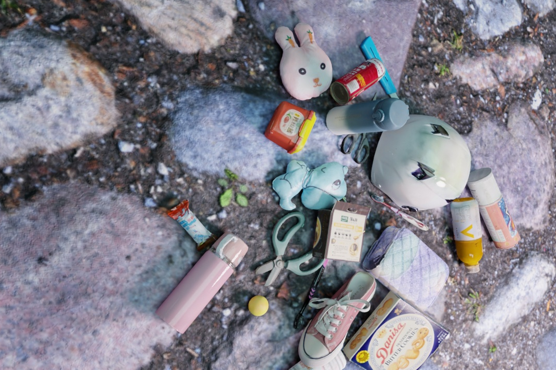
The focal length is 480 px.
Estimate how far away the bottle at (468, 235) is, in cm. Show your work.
Edge pixels: (462, 197), (473, 272)
True span parallel to the image plane ≈ 19.3 cm
Span in the image = √((473 − 462)² + (272 − 197)²) = 76 px
Distance = focal length × true span / span in the image = 480 × 19.3 / 76 = 121.9 cm
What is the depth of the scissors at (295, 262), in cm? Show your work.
Edge pixels: (268, 286), (321, 259)
True span parallel to the image plane ≈ 12.5 cm
Span in the image = √((321 − 268)² + (286 − 259)²) = 59 px
Distance = focal length × true span / span in the image = 480 × 12.5 / 59 = 101.7 cm
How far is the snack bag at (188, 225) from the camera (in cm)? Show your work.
Edge pixels: (176, 205), (207, 247)
True span parallel to the image plane ≈ 9.9 cm
Span in the image = √((207 − 176)² + (247 − 205)²) = 52 px
Distance = focal length × true span / span in the image = 480 × 9.9 / 52 = 91.4 cm
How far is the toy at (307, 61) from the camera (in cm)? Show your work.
Edge pixels: (303, 23), (303, 100)
True span parallel to the image plane ≈ 16.2 cm
Span in the image = 100 − 23 = 77 px
Distance = focal length × true span / span in the image = 480 × 16.2 / 77 = 101.0 cm
